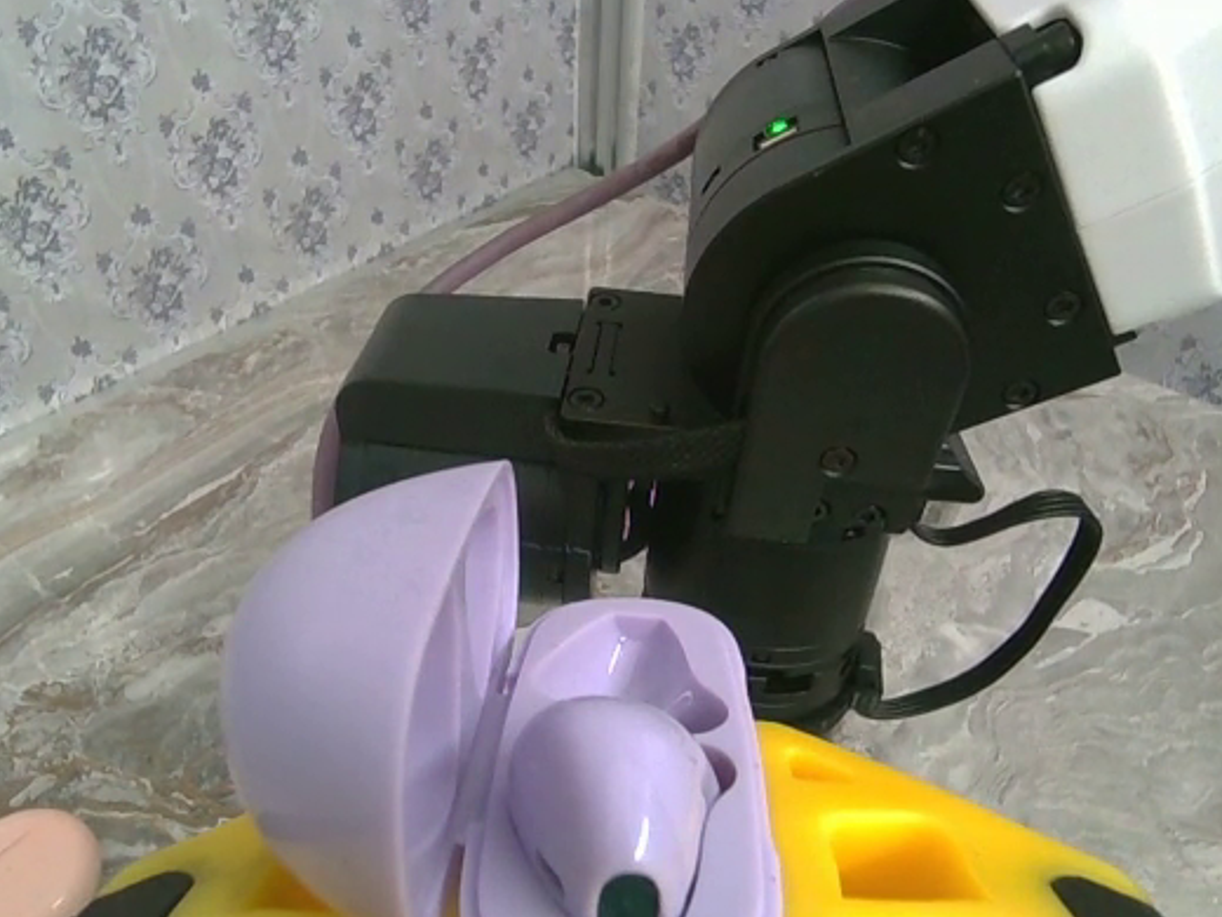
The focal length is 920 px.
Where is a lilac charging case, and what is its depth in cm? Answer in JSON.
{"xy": [381, 692], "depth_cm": 5.5}
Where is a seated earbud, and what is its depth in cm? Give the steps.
Pixel: (616, 791)
Edges: (507, 789), (702, 844)
Apparent span = sqrt((702 - 507)^2 + (844 - 789)^2) = 203 px
Real span ≈ 1.3 cm
Depth = focal length * real span / apparent span = 920 * 1.3 / 203 = 5.9 cm
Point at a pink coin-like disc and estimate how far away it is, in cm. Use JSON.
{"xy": [24, 873], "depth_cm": 31.2}
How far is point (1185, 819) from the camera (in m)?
0.357
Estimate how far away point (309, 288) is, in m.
0.659
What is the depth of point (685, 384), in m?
0.172
